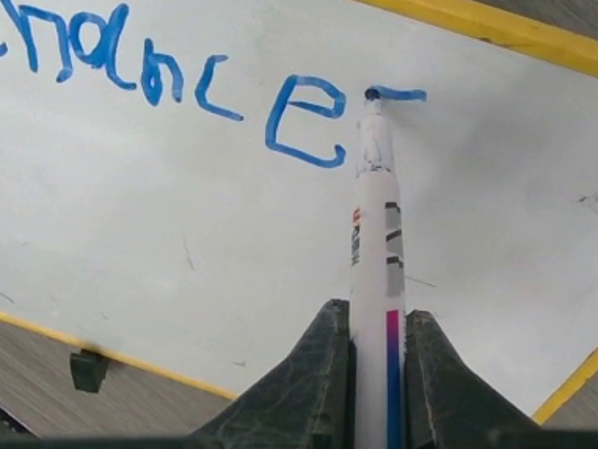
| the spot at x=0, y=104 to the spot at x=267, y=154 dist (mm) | 93 |
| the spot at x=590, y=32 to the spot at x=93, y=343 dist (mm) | 319 |
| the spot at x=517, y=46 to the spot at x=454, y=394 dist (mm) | 84 |
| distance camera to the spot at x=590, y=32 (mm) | 348 |
